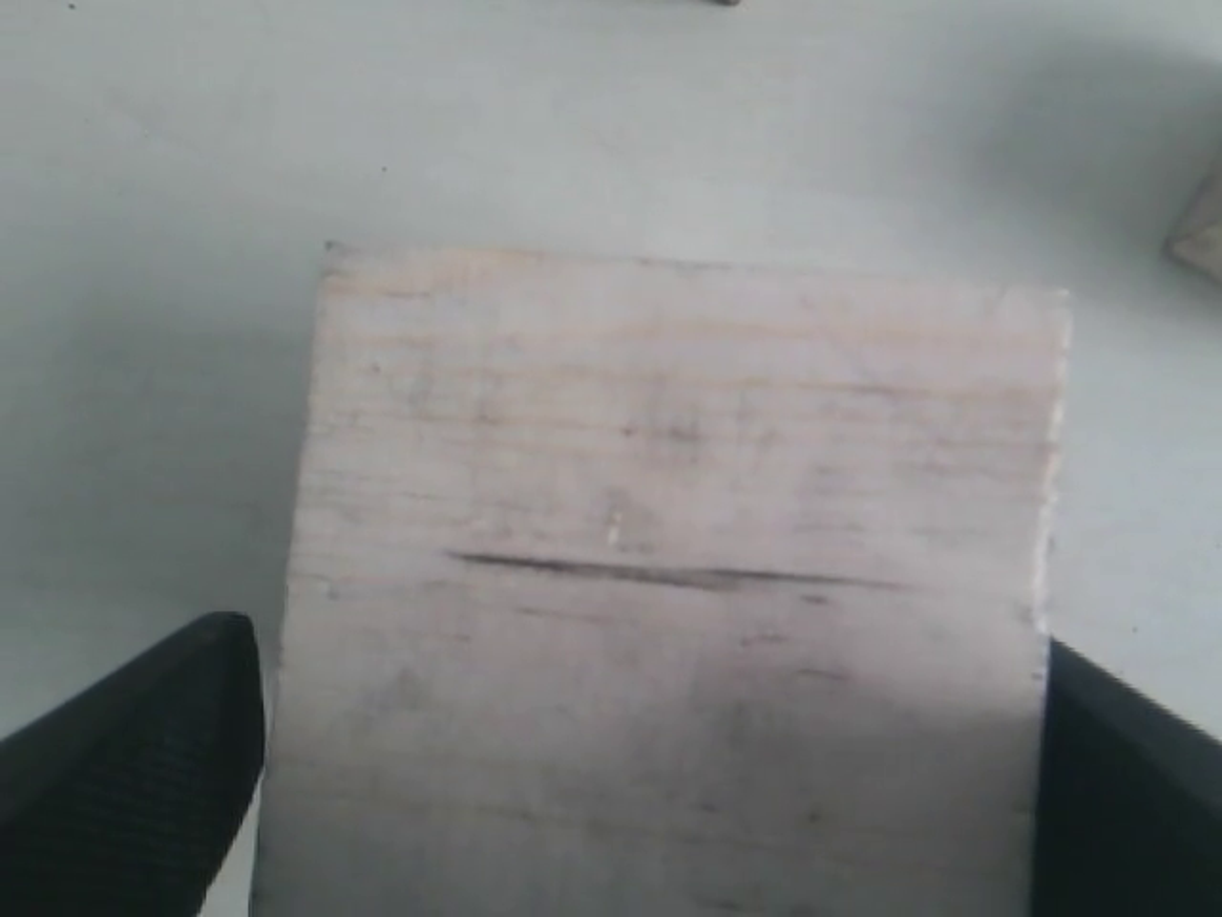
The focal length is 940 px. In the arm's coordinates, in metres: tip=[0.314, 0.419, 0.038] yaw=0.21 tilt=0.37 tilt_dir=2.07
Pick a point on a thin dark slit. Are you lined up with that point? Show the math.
Thin dark slit: at (669, 574)
Going straight down, the gripper lands at: (603, 671)
Offset right in the image ≈ 0.009 m
Offset up in the image ≈ 0.017 m
Image right, in the arm's axes = (cos(yaw), sin(yaw)) = (cos(0.21), sin(0.21)) = (0.978, 0.208)
Image up, in the arm's axes = (-sin(yaw), cos(yaw)) = (-0.208, 0.978)
Move = offset right × image right + offset up × image up = 0.009 × (0.978, 0.208) + 0.017 × (-0.208, 0.978) = (0.005, 0.018) m
Target = tip + move = (0.314, 0.419) + (0.005, 0.018) = (0.319, 0.437) m
Length of the move = √(0.005² + 0.018²) = 0.019 m
Lined up (within 0.02 m)? 0.019 < 0.02, so yes
